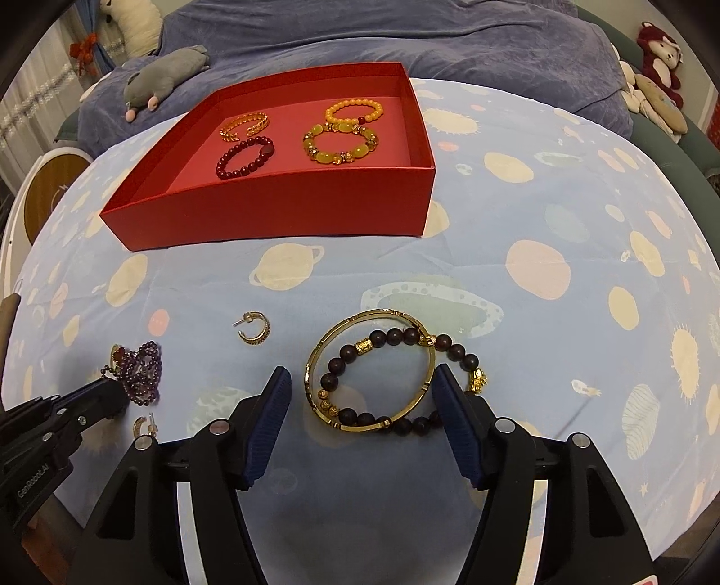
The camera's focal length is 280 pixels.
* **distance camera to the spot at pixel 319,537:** 9.0 centimeters
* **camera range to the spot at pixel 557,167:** 19.8 centimeters
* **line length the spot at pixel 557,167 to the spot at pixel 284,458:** 31.6 centimeters
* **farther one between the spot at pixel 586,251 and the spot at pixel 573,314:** The spot at pixel 586,251
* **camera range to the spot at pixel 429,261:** 15.2 centimeters
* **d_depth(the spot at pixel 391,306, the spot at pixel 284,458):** 3.2 centimeters
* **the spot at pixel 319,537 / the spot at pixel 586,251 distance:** 23.6 centimeters
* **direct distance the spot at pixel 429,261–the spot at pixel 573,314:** 9.5 centimeters
